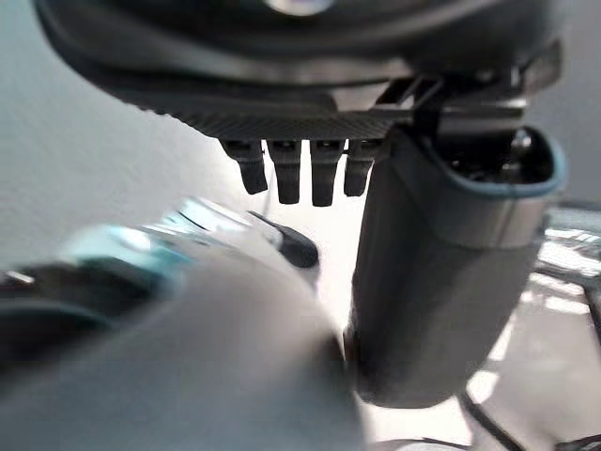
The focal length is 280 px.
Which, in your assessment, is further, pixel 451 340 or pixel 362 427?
pixel 362 427

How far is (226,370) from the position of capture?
132 millimetres

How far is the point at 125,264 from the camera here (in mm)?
181

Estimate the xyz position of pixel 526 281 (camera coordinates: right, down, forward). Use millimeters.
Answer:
(44, 10, 60)

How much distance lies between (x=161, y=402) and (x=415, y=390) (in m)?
0.095

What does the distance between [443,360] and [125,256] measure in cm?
20.6

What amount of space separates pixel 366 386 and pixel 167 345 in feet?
0.316

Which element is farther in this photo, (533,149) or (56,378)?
(56,378)

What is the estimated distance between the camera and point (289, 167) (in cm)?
14.0

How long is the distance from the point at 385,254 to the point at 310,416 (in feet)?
0.323

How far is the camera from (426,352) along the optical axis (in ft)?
0.235

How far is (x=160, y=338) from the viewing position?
136mm

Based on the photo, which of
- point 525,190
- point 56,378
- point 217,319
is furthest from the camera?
point 217,319

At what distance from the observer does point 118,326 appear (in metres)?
0.134

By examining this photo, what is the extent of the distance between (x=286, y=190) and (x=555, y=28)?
12.3cm

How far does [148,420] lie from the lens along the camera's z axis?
104 mm

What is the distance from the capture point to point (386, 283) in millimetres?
67

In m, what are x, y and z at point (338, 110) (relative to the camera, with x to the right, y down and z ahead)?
(0.004, -0.022, 0.051)

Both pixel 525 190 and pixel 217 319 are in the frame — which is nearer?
pixel 525 190

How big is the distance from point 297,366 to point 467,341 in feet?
0.308

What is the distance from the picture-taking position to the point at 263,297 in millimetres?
200

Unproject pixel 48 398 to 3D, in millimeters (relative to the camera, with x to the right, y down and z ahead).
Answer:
(-99, 61, 101)

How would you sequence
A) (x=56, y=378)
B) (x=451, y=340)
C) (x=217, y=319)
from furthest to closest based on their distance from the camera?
(x=217, y=319) → (x=56, y=378) → (x=451, y=340)
